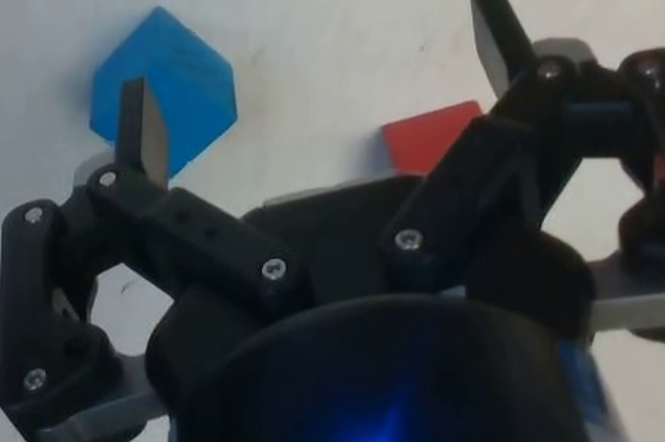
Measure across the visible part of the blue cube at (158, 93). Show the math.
True size ~ 6.5 cm
Edge pixels: (114, 53), (211, 142)
Size in the image = sqrt((211 - 114)**2 + (142 - 53)**2) = 132 px
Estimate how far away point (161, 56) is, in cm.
40.5
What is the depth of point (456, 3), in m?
0.441
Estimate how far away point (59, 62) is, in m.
0.457
